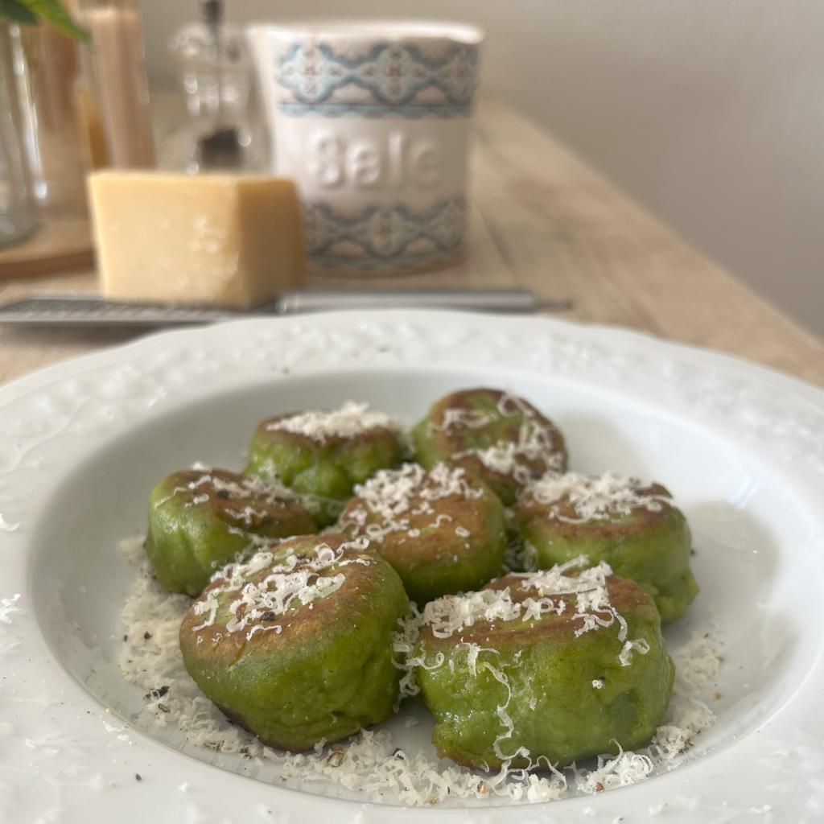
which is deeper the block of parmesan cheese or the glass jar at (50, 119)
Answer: glass jar
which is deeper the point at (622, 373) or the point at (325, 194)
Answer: point at (325, 194)
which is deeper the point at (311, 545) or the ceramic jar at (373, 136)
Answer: ceramic jar at (373, 136)
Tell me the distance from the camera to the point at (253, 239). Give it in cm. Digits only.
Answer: 52.3
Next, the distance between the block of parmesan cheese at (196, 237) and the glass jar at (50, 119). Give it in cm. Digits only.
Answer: 14.5
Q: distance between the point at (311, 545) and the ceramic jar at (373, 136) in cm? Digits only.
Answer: 25.2
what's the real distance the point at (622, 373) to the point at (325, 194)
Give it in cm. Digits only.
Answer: 19.1
